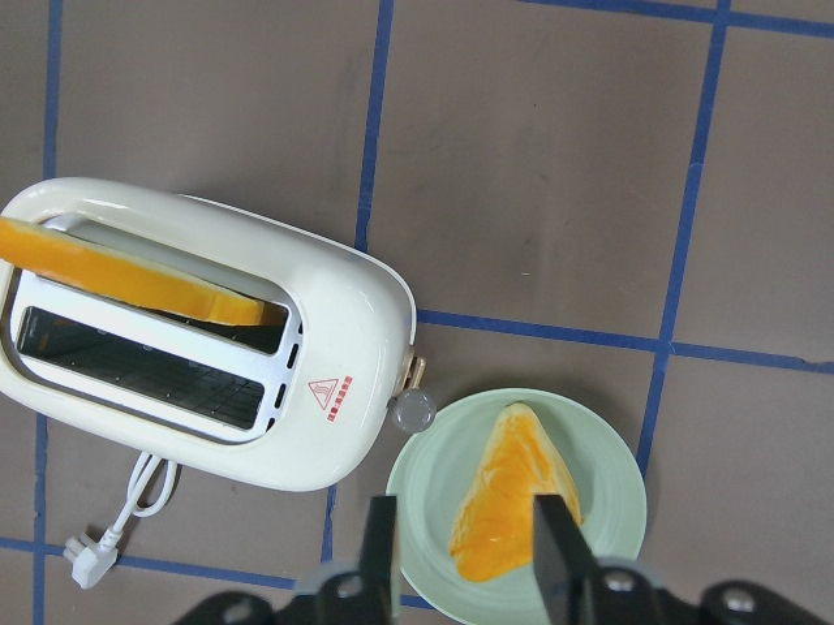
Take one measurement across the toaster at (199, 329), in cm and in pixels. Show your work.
Actual size ≈ 13.5 cm
Endpoints: (158, 454), (240, 210)
Size in pixels = √((240 - 158)² + (454 - 210)²) = 257 px
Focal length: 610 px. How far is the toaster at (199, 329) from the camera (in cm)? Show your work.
Distance = focal length × actual size / size in pixels = 610 × 13.5 / 257 = 32.0 cm
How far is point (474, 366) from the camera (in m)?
0.471
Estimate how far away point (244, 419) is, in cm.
32.1
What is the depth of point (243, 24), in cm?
44.2
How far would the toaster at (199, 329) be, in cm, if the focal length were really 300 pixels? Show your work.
Distance = focal length × actual size / size in pixels = 300 × 13.5 / 257 = 15.8 cm
